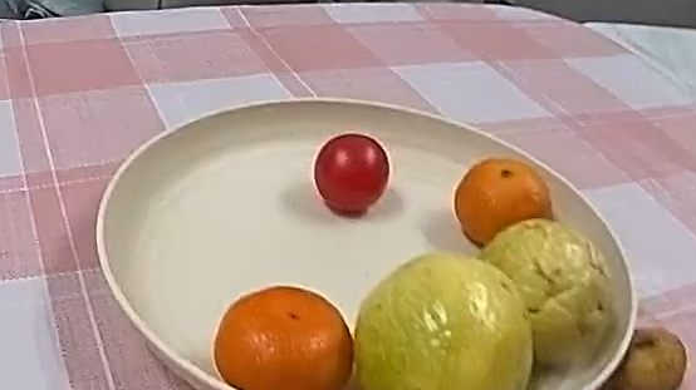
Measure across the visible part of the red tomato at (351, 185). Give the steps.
True size: about 3.3 cm
Endpoints: (351, 134), (351, 215)
Size in pixels = 215 - 134 = 81 px
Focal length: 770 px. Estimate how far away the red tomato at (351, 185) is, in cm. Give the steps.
Depth = focal length * true size / size in pixels = 770 * 3.3 / 81 = 31.4 cm
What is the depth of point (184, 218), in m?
0.305
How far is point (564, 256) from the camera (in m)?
0.228
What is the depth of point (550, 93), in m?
0.457
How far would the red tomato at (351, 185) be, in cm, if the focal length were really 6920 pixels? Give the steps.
Depth = focal length * true size / size in pixels = 6920 * 3.3 / 81 = 281.9 cm
